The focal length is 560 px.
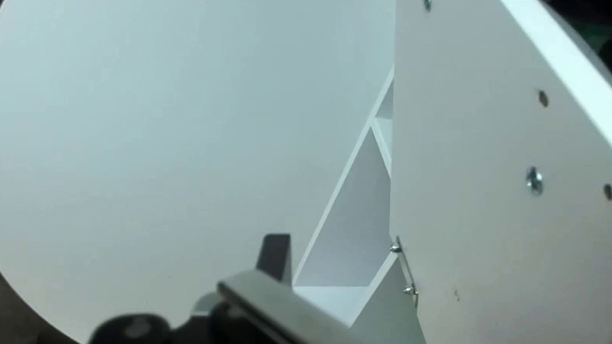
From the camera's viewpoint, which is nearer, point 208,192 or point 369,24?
point 369,24

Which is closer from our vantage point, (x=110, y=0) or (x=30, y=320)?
(x=110, y=0)

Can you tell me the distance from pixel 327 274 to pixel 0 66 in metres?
0.36

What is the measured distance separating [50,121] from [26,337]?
2.00 m

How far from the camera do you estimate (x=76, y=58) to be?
46.6 centimetres

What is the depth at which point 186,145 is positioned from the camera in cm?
55.2

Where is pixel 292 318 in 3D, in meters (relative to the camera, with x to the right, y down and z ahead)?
(-0.002, 0.026, 0.101)

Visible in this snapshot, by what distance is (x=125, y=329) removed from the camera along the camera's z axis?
3.97 inches

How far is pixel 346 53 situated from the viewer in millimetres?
503

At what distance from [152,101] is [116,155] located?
0.07m

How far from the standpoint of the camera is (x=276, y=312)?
0.349 ft

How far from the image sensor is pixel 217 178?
593mm

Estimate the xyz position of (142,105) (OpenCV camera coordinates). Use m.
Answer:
(-0.144, -0.059, 0.509)

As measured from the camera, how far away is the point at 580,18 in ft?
1.24

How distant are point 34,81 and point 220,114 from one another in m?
0.15

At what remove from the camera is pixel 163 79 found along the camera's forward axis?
49.4 centimetres

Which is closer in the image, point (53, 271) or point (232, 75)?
point (232, 75)
